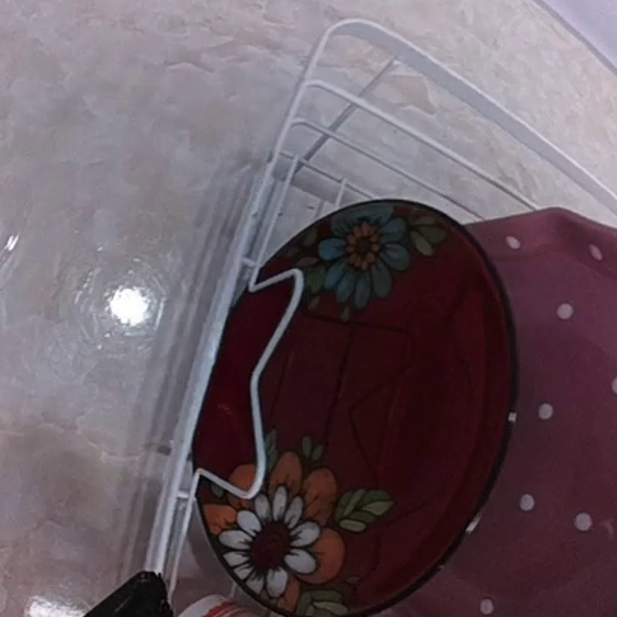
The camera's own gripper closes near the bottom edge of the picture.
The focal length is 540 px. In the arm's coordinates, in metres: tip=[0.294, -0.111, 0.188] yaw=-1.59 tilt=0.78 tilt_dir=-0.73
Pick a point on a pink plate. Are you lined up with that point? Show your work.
Pink plate: at (610, 480)
Spot straight below the gripper: (225, 498)
Offset right in the image ≈ 0.094 m
Offset up in the image ≈ 0.011 m
Image right, in the arm's axes = (cos(yaw), sin(yaw)) = (cos(-1.59), sin(-1.59)) = (-0.019, -1.000)
Image up, in the arm's axes = (-sin(yaw), cos(yaw)) = (1.000, -0.019)
Move = offset right · image right + offset up · image up = 0.094 · (-0.019, -1.000) + 0.011 · (1.000, -0.019) = (0.009, -0.094) m
Target = tip + move = (0.294, -0.111) + (0.009, -0.094) = (0.303, -0.205) m
Distance to move = √(0.009² + (-0.094)²) = 0.094 m
Lined up (within 0.02 m)? 0.094 ≥ 0.02, so no
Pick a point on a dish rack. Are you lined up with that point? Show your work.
Dish rack: at (381, 121)
Spot straight below the gripper: (225, 498)
Offset right in the image ≈ 0.107 m
Offset up in the image ≈ 0.209 m
Image right, in the arm's axes = (cos(yaw), sin(yaw)) = (cos(-1.59), sin(-1.59)) = (-0.019, -1.000)
Image up, in the arm's axes = (-sin(yaw), cos(yaw)) = (1.000, -0.019)
Move = offset right · image right + offset up · image up = 0.107 · (-0.019, -1.000) + 0.209 · (1.000, -0.019) = (0.207, -0.111) m
Target = tip + move = (0.294, -0.111) + (0.207, -0.111) = (0.501, -0.222) m
Distance to move = √(0.207² + (-0.111)²) = 0.235 m
Lined up (within 0.02 m)? 0.235 ≥ 0.02, so no
